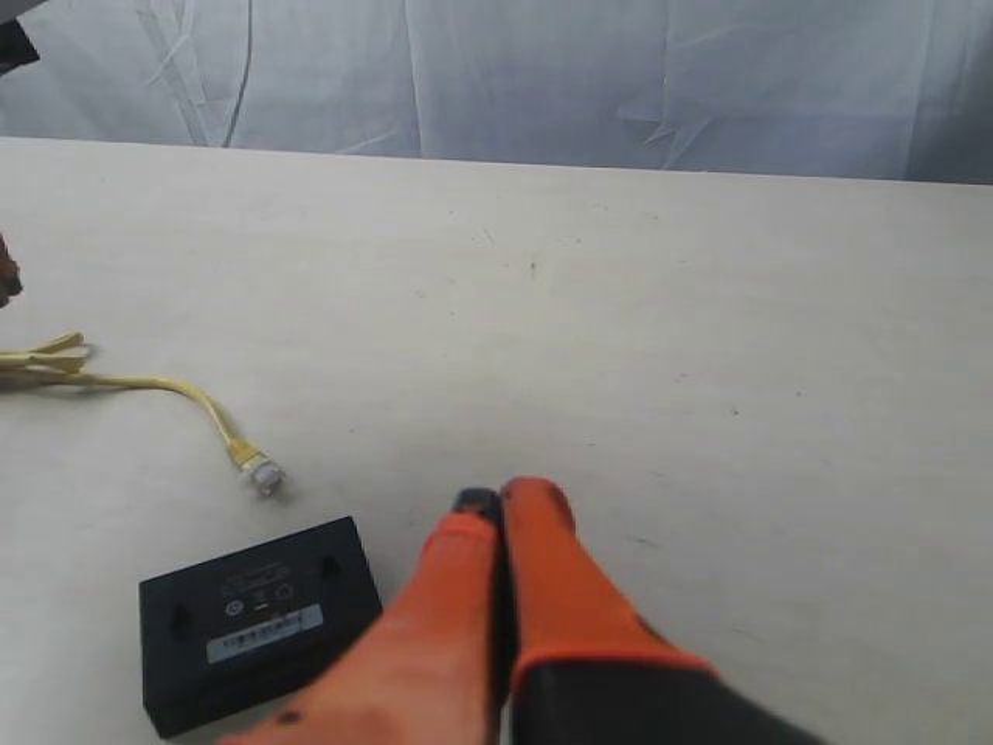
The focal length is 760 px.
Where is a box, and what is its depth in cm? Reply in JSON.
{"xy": [256, 623], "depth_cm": 28.1}
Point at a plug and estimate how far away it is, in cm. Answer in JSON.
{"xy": [266, 474], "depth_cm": 36.7}
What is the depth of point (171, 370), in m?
0.449
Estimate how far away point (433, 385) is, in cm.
42.9
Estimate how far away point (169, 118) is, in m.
0.915
